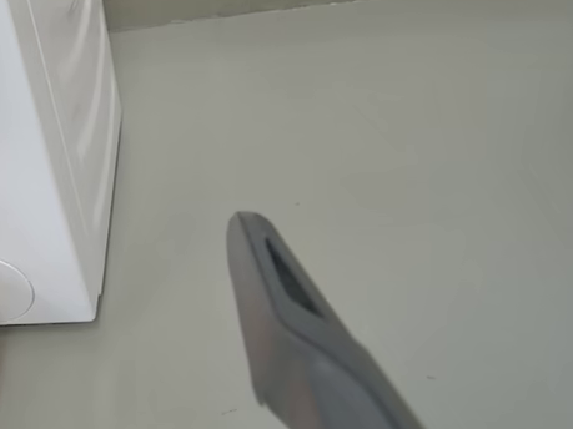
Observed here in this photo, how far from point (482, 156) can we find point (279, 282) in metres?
0.89

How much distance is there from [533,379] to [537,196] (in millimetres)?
282

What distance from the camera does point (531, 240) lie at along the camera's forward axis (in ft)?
2.69

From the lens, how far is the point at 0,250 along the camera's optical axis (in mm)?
569

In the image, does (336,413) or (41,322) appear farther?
(41,322)

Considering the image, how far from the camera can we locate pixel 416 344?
0.70 meters

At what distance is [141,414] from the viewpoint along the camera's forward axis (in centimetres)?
61.2

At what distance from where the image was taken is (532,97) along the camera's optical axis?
1.06 meters

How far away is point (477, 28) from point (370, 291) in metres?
0.69

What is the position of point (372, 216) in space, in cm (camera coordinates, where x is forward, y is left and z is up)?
(85.0, -10.1, -0.1)

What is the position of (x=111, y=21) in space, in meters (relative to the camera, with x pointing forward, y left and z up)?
(1.281, 0.370, 0.424)

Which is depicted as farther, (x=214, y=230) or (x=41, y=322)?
(x=214, y=230)

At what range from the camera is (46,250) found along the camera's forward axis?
58.3 centimetres

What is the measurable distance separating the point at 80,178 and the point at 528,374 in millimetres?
477

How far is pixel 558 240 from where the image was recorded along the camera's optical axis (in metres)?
0.82

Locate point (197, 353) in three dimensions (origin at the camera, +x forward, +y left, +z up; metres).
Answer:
(0.674, 0.095, -0.151)

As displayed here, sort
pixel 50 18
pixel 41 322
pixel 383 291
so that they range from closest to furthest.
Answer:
pixel 50 18 → pixel 41 322 → pixel 383 291

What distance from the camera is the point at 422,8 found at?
1322mm

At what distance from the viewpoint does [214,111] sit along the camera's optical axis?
104.3cm

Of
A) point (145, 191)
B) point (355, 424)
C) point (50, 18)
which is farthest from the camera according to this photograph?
point (145, 191)

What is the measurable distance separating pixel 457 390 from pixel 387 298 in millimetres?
123

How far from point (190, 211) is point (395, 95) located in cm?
41.6
